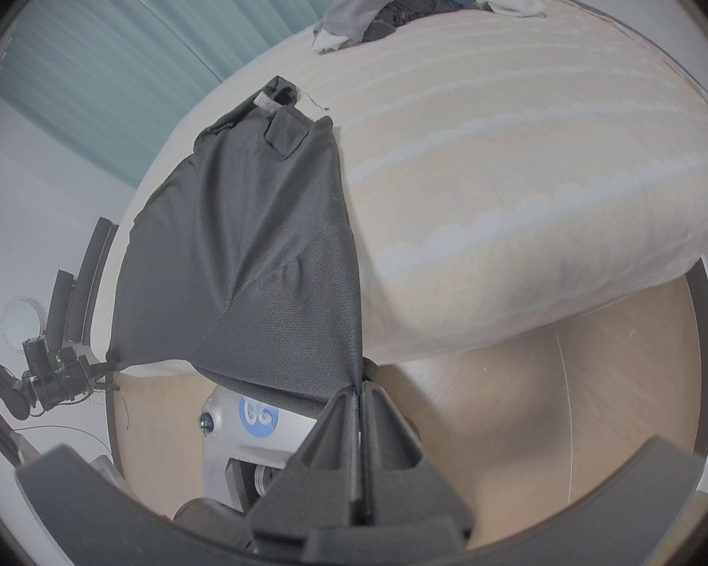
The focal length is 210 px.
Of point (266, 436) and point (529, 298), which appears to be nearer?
point (529, 298)

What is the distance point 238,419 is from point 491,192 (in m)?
0.462

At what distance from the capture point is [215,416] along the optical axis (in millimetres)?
338

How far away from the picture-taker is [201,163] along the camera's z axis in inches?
10.53

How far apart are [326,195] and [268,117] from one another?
20.7cm

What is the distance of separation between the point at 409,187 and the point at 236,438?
1.490 feet

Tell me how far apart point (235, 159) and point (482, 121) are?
0.912ft

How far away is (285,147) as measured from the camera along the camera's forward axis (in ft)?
0.622

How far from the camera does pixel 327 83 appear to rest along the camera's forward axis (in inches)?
9.03

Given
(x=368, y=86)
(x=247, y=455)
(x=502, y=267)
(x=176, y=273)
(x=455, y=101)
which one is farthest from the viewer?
(x=247, y=455)

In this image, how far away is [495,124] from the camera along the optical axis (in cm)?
11.4

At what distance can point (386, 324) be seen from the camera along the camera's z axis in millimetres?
133

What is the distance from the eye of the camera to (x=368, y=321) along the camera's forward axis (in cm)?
13.4

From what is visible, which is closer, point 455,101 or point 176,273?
point 455,101

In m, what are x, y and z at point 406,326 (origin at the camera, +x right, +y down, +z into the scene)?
(0.033, 0.027, 0.132)

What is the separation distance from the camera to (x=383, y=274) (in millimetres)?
124

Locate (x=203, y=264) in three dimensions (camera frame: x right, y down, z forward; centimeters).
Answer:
(-16.4, -1.9, 20.3)

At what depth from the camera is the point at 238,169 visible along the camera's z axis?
0.729ft

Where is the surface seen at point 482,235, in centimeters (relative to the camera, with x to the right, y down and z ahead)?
(7.1, -2.6, 10.5)

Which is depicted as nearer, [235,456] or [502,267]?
[502,267]

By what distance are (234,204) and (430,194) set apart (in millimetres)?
203

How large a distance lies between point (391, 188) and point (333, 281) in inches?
2.81

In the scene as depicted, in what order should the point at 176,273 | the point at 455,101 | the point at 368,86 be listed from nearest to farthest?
the point at 455,101 → the point at 368,86 → the point at 176,273
